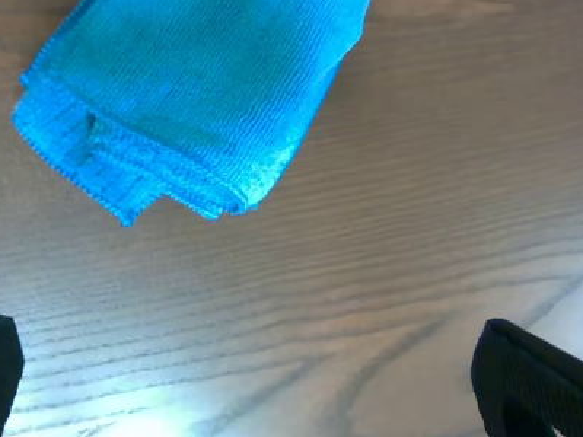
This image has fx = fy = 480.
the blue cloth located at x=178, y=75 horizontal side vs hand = left
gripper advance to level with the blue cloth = 12.1 centimetres
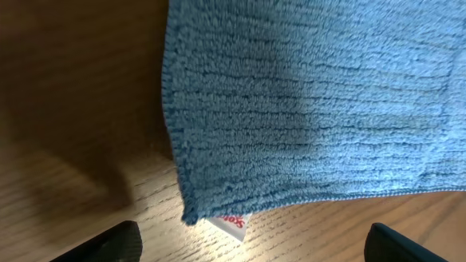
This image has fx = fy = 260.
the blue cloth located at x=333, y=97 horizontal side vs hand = right
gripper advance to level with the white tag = 1.9 centimetres
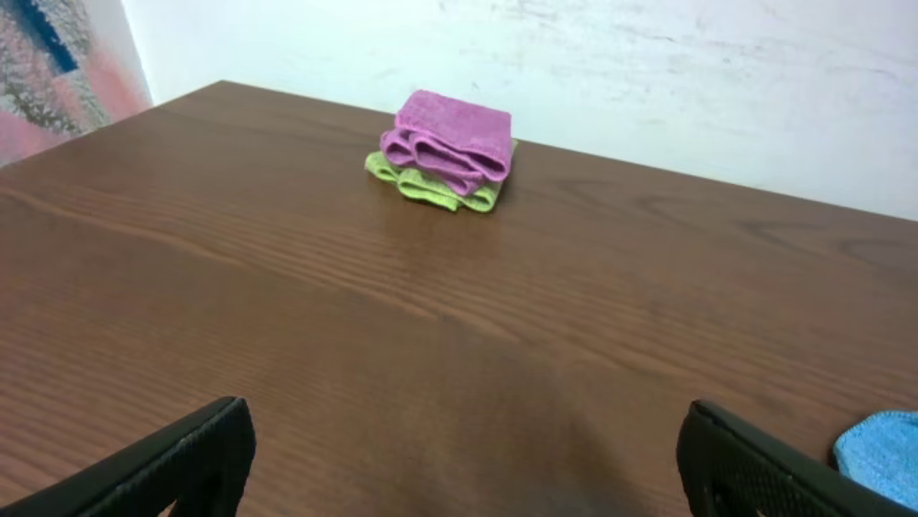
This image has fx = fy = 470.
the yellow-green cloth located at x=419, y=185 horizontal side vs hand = left
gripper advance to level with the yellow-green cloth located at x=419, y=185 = 35.6 centimetres
